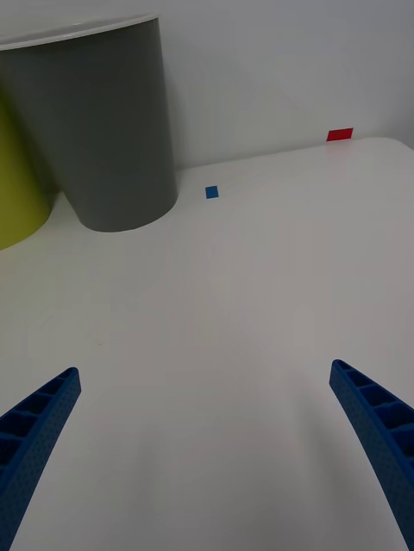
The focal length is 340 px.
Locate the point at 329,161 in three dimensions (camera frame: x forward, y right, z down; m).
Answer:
(0.551, 0.205, -0.191)

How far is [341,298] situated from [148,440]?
0.712 feet

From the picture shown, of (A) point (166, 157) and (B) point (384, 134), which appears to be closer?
(A) point (166, 157)

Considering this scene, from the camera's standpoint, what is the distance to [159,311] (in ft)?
1.15

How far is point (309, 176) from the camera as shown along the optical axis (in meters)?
0.52

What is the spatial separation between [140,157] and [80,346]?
0.781ft

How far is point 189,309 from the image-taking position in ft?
1.14

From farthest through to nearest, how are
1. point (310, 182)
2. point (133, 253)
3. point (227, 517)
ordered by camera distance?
1. point (310, 182)
2. point (133, 253)
3. point (227, 517)

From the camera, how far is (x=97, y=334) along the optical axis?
0.34 meters

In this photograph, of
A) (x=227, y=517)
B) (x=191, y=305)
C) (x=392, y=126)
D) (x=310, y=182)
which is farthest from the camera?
(x=392, y=126)

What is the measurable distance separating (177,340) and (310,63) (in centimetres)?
47.4

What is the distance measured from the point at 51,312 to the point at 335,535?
32.1cm

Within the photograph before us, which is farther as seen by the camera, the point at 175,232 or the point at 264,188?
the point at 264,188

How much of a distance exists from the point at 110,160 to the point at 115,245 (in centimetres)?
10.9

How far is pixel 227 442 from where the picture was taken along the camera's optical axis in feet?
0.80

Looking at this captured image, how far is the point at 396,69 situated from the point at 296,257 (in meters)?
0.40

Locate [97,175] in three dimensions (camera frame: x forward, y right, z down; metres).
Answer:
(0.413, -0.130, -0.126)

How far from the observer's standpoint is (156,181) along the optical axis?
1.497 feet

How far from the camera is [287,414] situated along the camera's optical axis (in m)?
0.25

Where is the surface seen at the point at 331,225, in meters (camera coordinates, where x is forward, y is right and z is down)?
(0.421, 0.159, -0.066)

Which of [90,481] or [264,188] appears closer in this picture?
[90,481]

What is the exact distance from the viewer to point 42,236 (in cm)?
49.7

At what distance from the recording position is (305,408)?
0.833 ft
